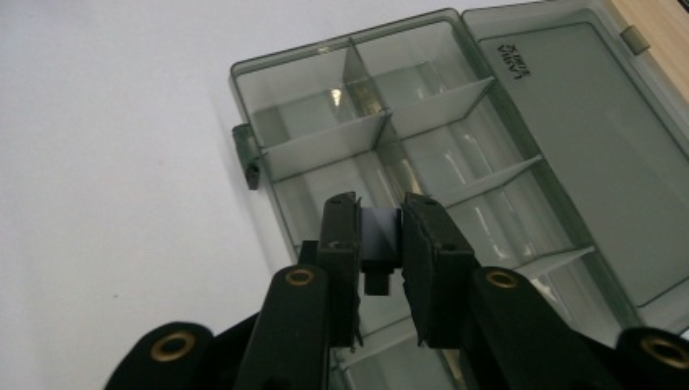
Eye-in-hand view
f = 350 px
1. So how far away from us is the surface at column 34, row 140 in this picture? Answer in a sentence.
The z-distance from the camera to the surface at column 34, row 140 is 19.8 centimetres.
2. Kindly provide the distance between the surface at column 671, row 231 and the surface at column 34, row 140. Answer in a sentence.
Going straight from the surface at column 671, row 231 to the surface at column 34, row 140 covers 37.1 centimetres.
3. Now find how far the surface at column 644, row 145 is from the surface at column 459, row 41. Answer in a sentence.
Measured in 3D, the distance from the surface at column 459, row 41 to the surface at column 644, row 145 is 13.9 centimetres.
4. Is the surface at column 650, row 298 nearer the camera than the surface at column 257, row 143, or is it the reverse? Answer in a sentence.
Comparing the surface at column 650, row 298 with the surface at column 257, row 143, the nearer to the camera is the surface at column 257, row 143.
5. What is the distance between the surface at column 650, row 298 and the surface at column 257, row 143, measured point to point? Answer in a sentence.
The vector from the surface at column 650, row 298 to the surface at column 257, row 143 has a length of 22.2 centimetres.
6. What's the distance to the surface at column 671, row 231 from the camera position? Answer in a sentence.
The estimated depth of the surface at column 671, row 231 from the camera is 20.6 centimetres.
